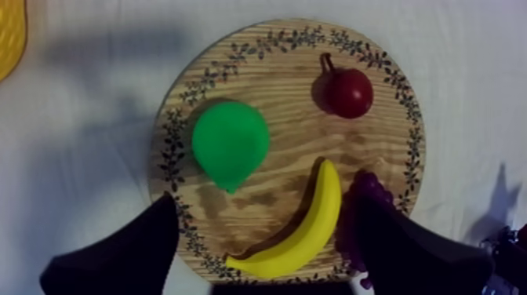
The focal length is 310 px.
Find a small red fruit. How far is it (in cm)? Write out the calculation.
Position in the image: (348, 90)
Edge pixels: (325, 85), (372, 85)
Span in pixels = 372 - 325 = 47 px
Actual span ≈ 4.7 cm
Depth = focal length · actual span / span in pixels = 310 · 4.7 / 47 = 31.0 cm
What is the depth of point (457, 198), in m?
0.392
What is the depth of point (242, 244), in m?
0.336
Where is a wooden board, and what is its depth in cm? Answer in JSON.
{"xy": [259, 69], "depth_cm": 30.1}
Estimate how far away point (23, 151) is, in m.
0.262
